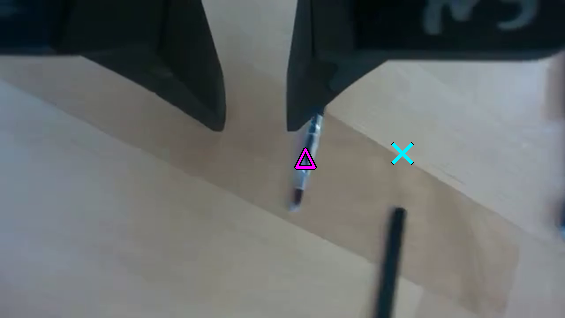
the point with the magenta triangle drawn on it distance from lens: 116 millimeters
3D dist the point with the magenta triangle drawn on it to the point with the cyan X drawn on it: 45 millimeters
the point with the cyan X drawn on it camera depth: 127 millimeters
